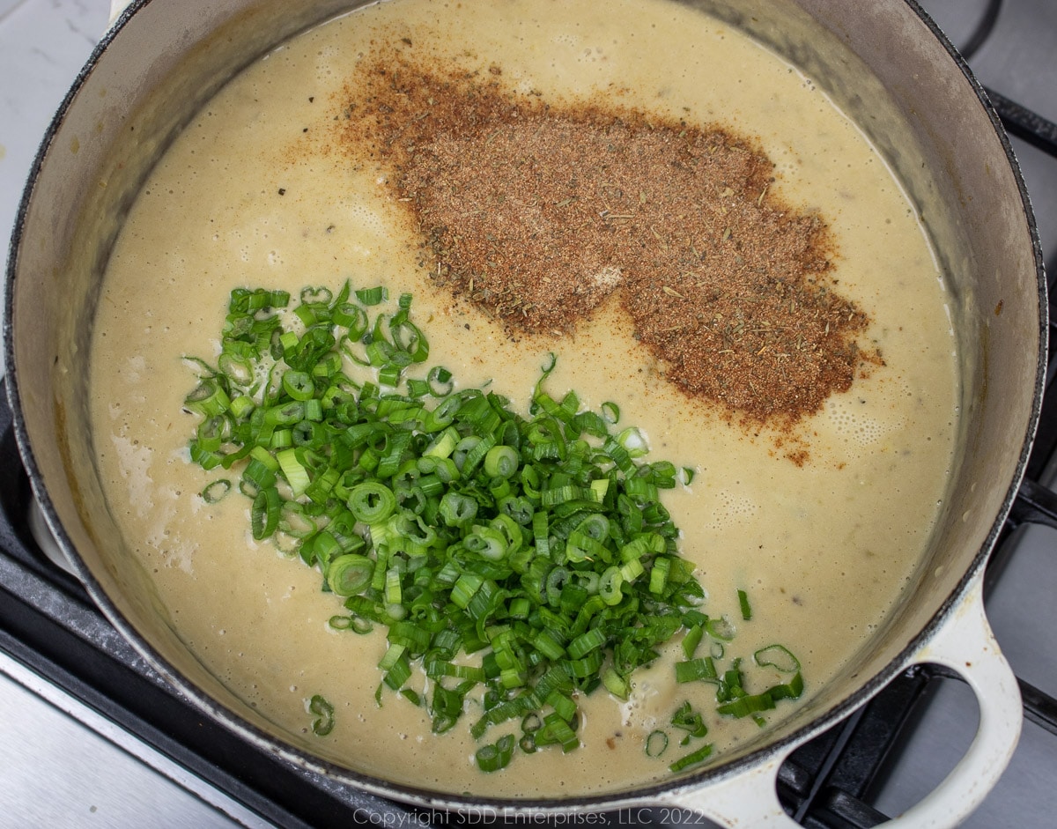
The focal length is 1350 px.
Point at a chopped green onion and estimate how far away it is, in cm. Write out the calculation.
Position in the image: (459, 519)
Opposite edges: (222, 346), (755, 714)
Apparent size = sqrt((755 - 222)^2 + (714 - 346)^2) = 648 px
Real size: about 16.4 cm
Distance from the camera = focal length * real size / apparent size = 1350 * 16.4 / 648 = 34.2 cm
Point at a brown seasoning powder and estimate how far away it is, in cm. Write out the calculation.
Position in the image: (613, 232)
Opposite edges: (347, 92), (879, 363)
Apparent size = sqrt((879 - 347)^2 + (363 - 92)^2) = 597 px
Real size: about 16.1 cm
Distance from the camera = focal length * real size / apparent size = 1350 * 16.1 / 597 = 36.4 cm
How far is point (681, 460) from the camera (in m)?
0.35
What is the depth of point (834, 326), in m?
0.36
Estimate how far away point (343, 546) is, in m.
0.34
